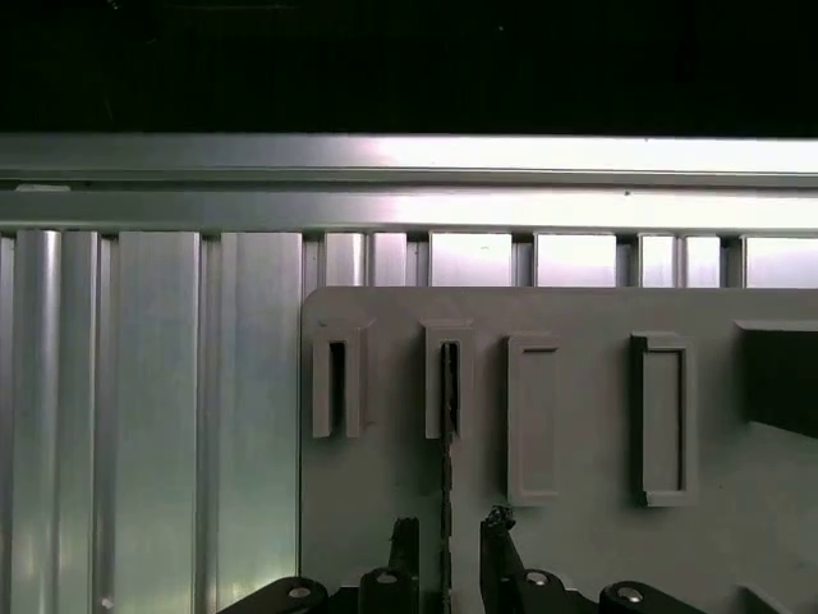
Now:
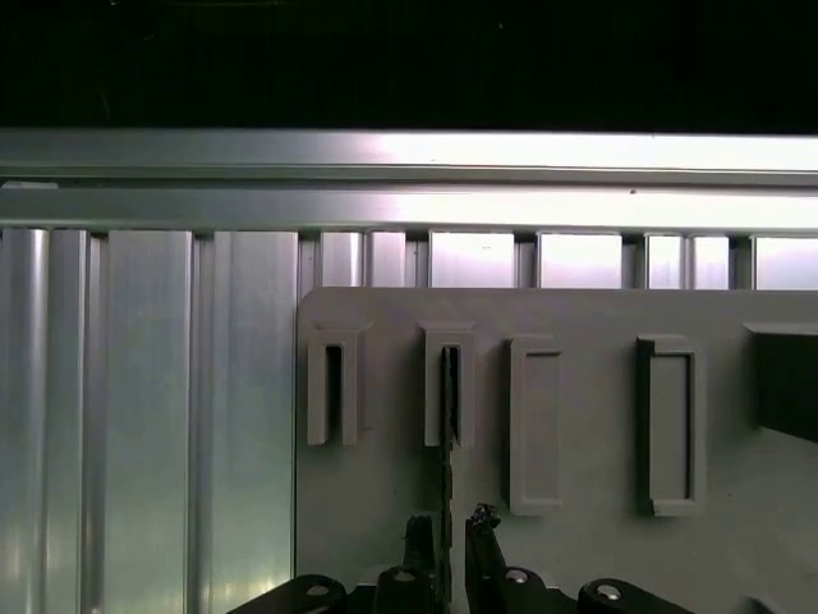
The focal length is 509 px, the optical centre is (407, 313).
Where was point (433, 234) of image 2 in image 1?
[434, 235]
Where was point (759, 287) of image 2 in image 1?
[750, 285]
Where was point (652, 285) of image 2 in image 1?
[645, 284]
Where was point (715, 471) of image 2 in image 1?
[707, 464]
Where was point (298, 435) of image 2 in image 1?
[303, 429]
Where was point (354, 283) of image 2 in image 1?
[357, 282]
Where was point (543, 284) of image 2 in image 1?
[540, 283]
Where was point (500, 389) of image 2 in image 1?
[498, 384]
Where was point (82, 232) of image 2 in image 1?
[94, 233]
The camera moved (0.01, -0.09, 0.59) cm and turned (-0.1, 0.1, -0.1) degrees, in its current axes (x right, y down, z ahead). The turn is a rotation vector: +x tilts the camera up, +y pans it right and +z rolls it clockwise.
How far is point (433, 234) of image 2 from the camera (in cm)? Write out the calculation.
In image 1: (434, 235)
Lens distortion: small
Without the rotation = (434, 235) rotated by (0.1, -0.1, 0.1) degrees = (433, 234)
Parallax in x = 433 - 433 = 0 px, too small to triangulate
Depth by eye ≈ 18.4 cm
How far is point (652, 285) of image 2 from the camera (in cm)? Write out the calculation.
In image 1: (645, 284)
Lens distortion: small
Without the rotation = (645, 284) rotated by (0.1, -0.1, 0.1) degrees = (644, 284)
Parallax in x = 644 - 652 = -8 px, too small to triangulate
Depth by eye ≈ 18.4 cm
